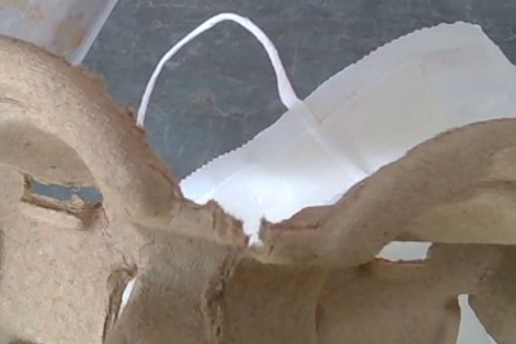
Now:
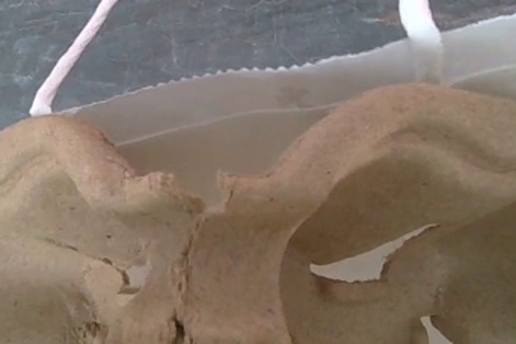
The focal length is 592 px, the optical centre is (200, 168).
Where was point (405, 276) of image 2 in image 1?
moved
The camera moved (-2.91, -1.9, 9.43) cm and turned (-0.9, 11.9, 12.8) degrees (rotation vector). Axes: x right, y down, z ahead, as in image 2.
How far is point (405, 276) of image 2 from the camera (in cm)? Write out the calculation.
Same point in image 1: it moved, so can't triangulate
Depth by eye: about 11.9 cm
